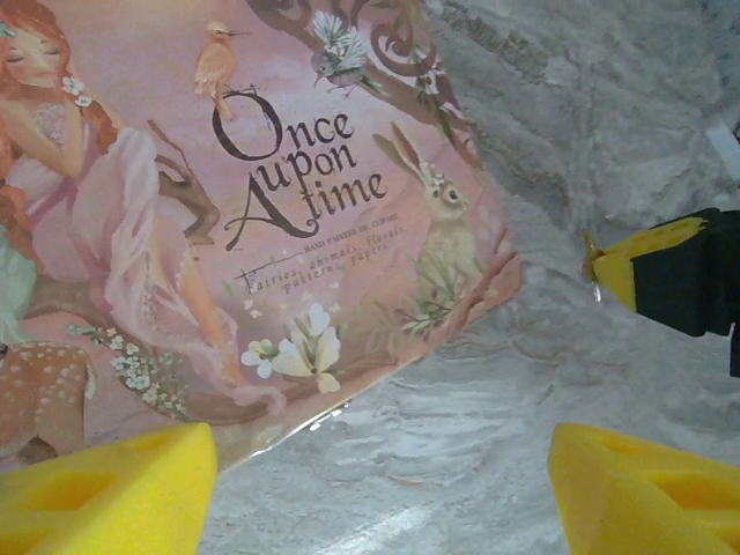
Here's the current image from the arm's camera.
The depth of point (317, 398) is 16.4 centimetres.
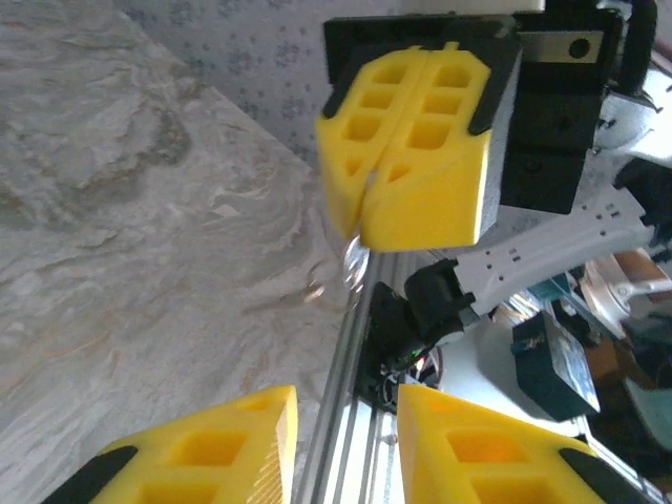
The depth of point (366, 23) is 14.9 centimetres.
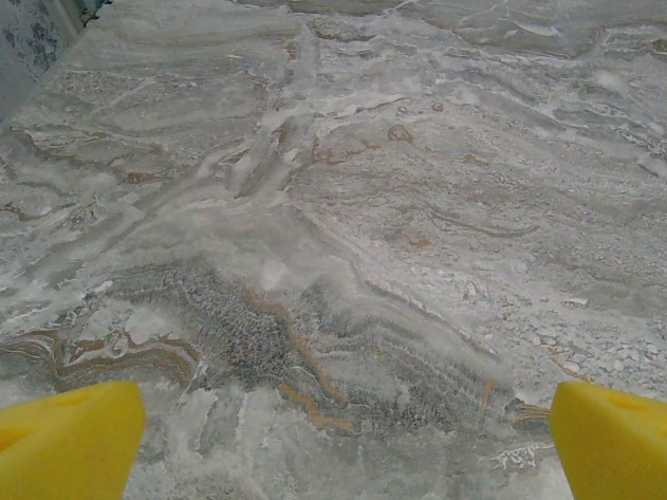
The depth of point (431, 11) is 31.3 centimetres.
